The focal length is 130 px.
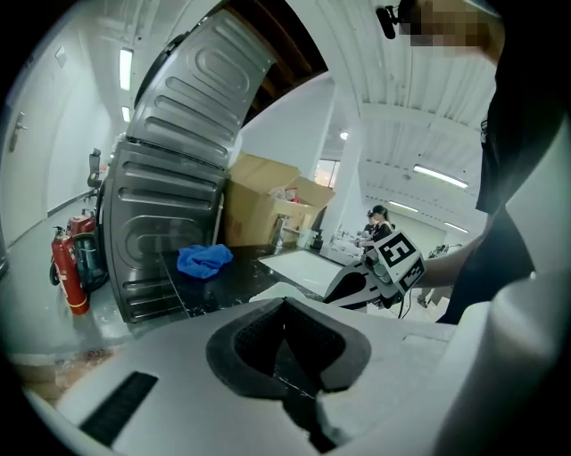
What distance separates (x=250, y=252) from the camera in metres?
0.513

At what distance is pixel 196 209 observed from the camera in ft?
1.884

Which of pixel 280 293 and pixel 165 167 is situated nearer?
pixel 280 293

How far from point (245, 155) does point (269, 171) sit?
0.322m

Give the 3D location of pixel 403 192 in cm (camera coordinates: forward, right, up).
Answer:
(327.4, 363.0, 110.4)

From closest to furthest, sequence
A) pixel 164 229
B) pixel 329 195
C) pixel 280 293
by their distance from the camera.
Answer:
pixel 280 293 < pixel 164 229 < pixel 329 195

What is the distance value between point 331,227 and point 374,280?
1.854 meters

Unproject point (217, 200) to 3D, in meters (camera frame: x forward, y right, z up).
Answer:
(0.649, -0.351, 0.145)

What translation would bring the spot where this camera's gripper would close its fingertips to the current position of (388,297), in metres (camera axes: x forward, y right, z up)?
(0.065, 0.161, -0.059)

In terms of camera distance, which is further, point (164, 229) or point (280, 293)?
point (164, 229)

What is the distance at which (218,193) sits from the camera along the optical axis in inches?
25.11

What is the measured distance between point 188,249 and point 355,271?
0.419m

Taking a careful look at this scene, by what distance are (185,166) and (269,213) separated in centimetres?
43.2

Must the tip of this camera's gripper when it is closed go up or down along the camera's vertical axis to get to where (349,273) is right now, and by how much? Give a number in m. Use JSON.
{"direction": "down", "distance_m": 0.040}

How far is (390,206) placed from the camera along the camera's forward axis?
409.1cm

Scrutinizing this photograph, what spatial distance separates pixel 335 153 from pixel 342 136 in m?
1.010

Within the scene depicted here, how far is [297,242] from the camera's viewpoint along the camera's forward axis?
2.806ft

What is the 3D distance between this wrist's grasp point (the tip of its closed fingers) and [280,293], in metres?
0.214

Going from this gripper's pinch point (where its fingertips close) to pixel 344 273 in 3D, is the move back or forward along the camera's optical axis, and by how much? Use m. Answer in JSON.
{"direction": "forward", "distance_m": 0.149}

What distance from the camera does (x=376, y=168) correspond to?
2.952 metres

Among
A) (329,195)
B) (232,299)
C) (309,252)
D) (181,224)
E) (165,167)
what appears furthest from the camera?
(329,195)

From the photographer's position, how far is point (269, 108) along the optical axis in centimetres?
157.1

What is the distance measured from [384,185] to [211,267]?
4.764 metres

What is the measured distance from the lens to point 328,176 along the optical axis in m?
4.394

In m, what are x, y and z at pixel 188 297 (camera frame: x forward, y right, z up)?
(0.201, -0.177, -0.128)

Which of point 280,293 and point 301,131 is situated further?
point 301,131

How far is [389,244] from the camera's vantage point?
207 mm
